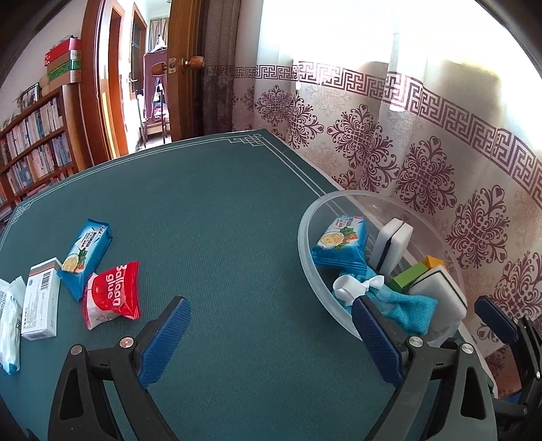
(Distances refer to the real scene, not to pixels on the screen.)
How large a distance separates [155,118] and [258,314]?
3236 millimetres

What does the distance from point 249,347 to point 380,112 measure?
1.059 ft

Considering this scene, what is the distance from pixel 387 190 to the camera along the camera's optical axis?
10.80 inches

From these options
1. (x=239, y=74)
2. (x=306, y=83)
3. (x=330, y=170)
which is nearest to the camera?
(x=306, y=83)

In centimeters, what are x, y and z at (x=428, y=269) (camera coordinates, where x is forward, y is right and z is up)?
(19.5, 18.4, -3.6)

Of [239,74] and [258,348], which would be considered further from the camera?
[239,74]

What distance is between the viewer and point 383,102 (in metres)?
0.211

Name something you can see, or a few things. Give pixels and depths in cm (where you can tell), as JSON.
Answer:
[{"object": "white-and-black sponge", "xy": [391, 243], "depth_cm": 18.1}, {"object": "red balloon-glue packet", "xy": [112, 295], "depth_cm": 14.2}, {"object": "clear round plastic bowl", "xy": [307, 217]}]

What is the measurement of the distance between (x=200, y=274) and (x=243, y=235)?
0.070 m

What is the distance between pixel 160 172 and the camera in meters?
0.324

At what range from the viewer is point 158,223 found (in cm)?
24.1

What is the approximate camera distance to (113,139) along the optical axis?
3.559 feet

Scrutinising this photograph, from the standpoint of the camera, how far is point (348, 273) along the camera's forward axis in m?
0.175

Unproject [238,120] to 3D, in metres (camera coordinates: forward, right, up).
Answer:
(0.761, -0.143, 0.490)

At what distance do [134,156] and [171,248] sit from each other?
1.039 feet

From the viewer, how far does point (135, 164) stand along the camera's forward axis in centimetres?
34.3

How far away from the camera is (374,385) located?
0.438 feet

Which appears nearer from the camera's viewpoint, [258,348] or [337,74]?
[258,348]
